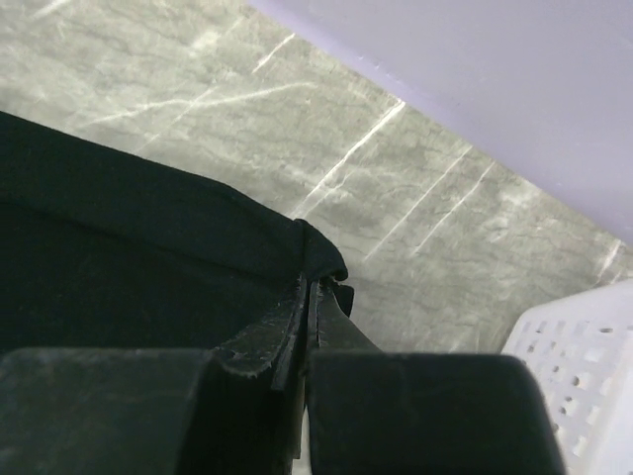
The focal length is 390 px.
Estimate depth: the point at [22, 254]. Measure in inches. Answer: 6.7
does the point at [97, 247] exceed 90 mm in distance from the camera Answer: yes
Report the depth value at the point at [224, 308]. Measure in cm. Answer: 18.7
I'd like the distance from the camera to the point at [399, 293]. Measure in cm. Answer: 20.5
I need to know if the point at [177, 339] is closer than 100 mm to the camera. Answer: no
